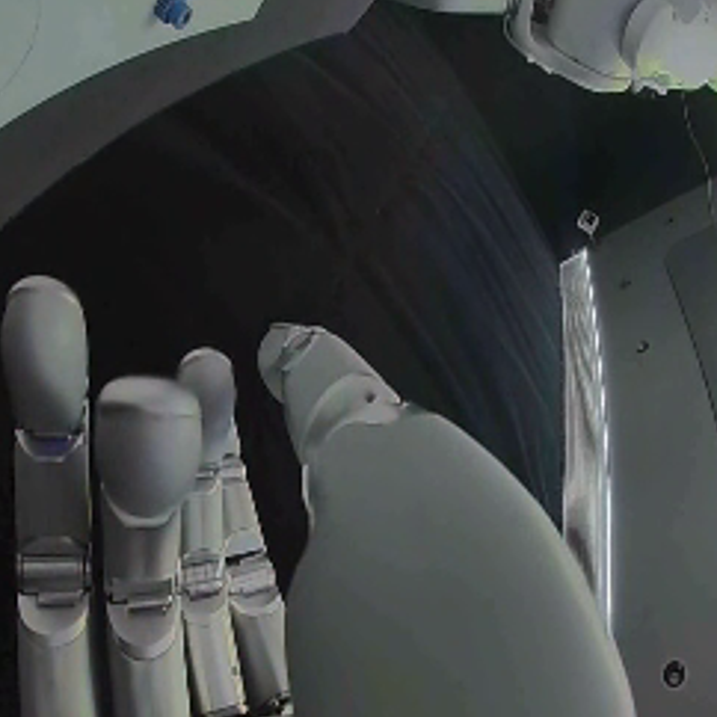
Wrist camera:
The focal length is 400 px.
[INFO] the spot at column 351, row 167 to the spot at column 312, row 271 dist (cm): 43.3
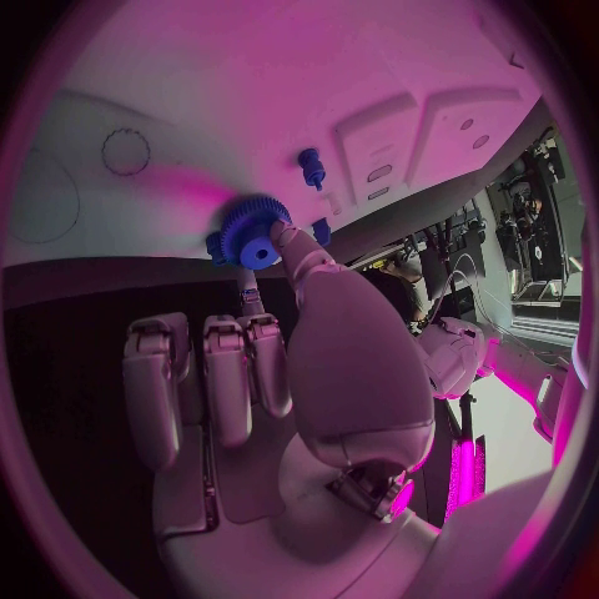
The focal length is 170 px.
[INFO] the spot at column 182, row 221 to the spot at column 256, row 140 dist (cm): 7.3
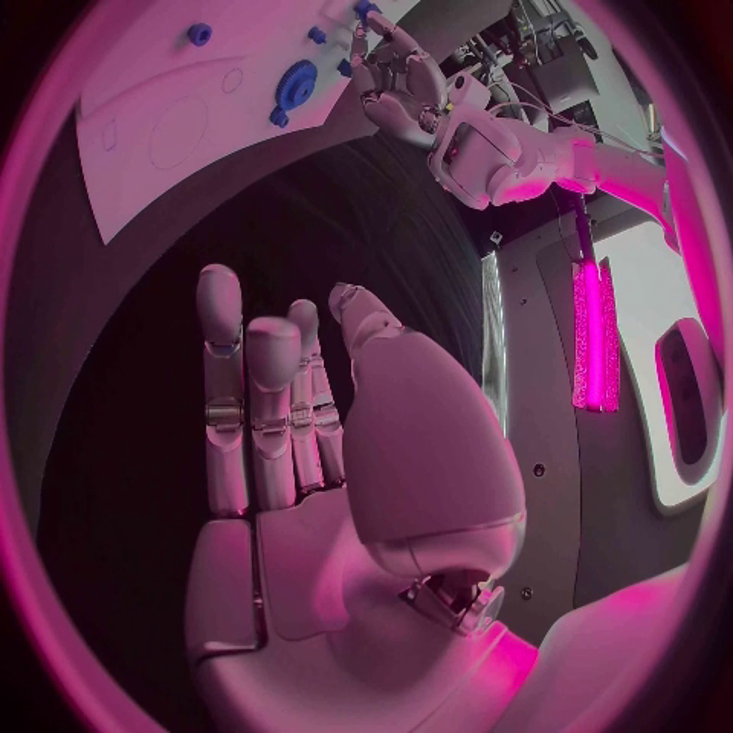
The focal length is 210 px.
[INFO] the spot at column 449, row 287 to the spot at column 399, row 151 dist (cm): 123.2
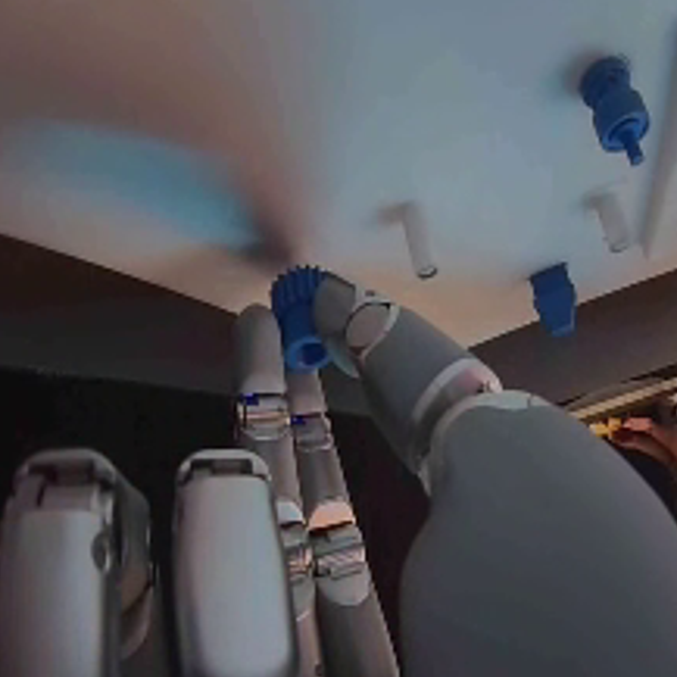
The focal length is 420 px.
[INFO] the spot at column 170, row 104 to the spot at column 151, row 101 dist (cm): 0.4
